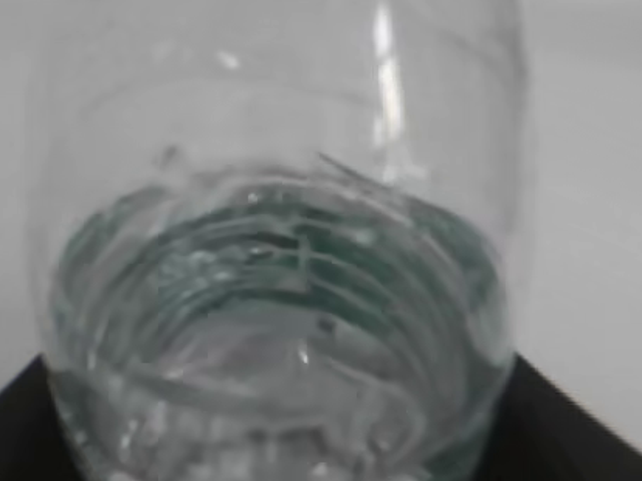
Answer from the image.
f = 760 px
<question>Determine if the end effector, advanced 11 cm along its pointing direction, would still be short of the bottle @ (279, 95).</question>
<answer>yes</answer>
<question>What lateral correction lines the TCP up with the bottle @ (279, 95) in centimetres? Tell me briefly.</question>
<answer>0.5 cm to the right, approximately.</answer>
